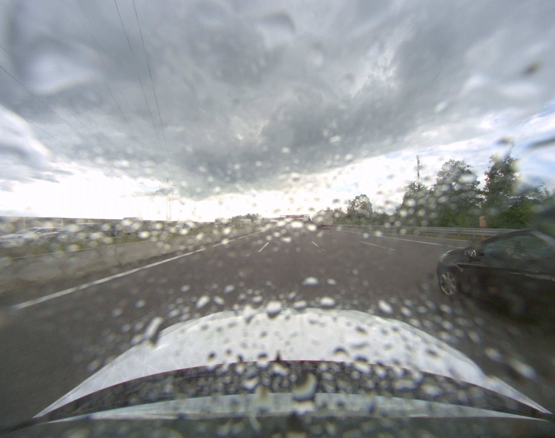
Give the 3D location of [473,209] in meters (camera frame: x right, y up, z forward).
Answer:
(25.45, 1.13, 29.03)

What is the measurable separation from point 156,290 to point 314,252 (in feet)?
25.1

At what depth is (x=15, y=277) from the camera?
5.71 meters

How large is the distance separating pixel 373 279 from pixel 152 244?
10152 millimetres

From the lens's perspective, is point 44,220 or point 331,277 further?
point 44,220

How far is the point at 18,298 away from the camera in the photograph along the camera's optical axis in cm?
513

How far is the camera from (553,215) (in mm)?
15716

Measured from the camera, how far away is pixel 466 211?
95.4 feet

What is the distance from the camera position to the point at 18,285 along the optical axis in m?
5.67

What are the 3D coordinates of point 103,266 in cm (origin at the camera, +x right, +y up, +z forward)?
(-603, -165, 814)

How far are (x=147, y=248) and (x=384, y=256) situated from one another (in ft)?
35.1

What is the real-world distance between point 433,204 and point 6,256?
125ft

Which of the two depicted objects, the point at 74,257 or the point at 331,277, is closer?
the point at 331,277

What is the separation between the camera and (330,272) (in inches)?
267

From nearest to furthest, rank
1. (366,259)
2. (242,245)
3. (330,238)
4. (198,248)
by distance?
(366,259) → (198,248) → (242,245) → (330,238)

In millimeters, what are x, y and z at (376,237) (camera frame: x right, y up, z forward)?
(9034, -1725, 20711)

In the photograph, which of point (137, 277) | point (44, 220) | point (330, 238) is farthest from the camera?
point (44, 220)

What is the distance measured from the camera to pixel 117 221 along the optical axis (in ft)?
157

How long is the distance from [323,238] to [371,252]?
31.7 ft

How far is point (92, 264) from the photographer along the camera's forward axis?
25.7ft

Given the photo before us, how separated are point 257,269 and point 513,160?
3946 cm

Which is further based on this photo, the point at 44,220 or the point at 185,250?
the point at 44,220

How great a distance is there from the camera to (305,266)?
792cm
